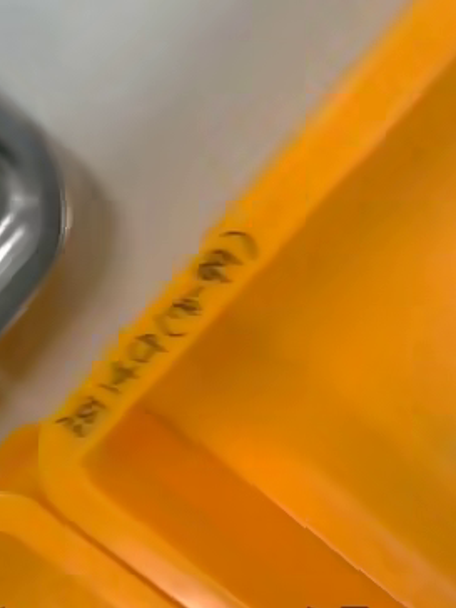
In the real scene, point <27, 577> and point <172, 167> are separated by 18.9 centimetres, point to point.
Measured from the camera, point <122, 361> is 18.3 centimetres away.
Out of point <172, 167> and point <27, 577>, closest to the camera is point <172, 167>.
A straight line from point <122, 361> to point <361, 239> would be 10.4 centimetres long.
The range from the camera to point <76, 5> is 22.0 centimetres.
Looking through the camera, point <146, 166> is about 23.5 centimetres away.
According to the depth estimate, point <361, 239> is 24.1 centimetres from the camera.
